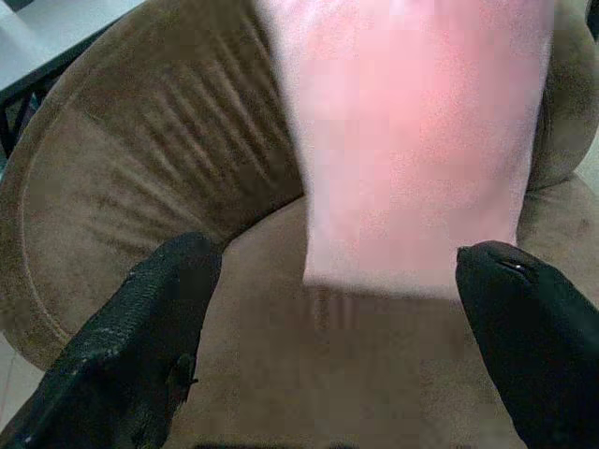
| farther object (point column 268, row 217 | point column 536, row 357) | point column 268, row 217 |
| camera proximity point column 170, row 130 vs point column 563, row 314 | point column 563, row 314 |
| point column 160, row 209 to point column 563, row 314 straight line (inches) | 24.1 |
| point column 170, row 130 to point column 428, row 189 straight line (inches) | 16.2 |
